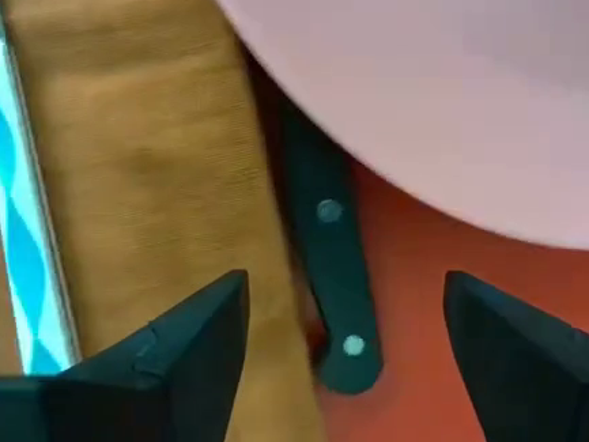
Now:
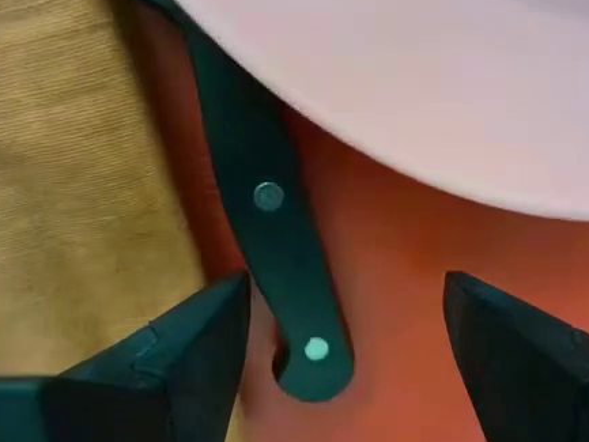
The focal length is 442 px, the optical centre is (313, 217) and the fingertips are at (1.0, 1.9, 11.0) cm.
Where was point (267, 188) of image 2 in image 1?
[329, 204]
